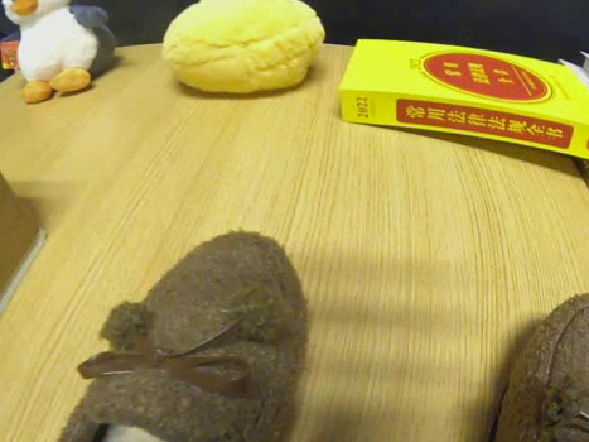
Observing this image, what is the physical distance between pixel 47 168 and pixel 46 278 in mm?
164

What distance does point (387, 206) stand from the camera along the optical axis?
30.4cm

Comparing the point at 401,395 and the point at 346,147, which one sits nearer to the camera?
the point at 401,395

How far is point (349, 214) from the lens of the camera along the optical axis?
0.978 feet

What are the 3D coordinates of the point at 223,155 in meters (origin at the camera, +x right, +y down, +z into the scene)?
(-0.059, -0.066, 0.352)

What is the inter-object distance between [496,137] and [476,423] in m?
0.276

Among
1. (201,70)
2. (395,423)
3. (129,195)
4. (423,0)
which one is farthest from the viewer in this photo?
(423,0)

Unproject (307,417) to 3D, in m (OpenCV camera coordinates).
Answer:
(0.010, 0.117, 0.195)

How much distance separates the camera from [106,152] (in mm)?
371

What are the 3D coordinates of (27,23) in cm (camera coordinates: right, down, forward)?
(-32.9, -32.6, 40.8)

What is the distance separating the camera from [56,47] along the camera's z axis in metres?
0.433

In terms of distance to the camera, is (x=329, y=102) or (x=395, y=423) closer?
(x=395, y=423)

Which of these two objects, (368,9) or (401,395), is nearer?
(401,395)

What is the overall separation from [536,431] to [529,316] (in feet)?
0.381

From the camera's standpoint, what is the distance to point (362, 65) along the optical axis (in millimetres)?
406

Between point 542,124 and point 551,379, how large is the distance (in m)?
0.268

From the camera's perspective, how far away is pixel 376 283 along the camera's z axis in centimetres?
25.5

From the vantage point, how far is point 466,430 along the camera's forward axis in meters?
0.186

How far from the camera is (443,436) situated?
0.606ft

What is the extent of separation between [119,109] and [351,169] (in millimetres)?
278

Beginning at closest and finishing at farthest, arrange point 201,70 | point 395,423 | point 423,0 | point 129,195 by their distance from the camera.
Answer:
1. point 395,423
2. point 129,195
3. point 201,70
4. point 423,0

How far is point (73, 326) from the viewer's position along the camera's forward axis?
0.763 ft

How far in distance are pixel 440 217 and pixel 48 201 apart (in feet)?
1.074
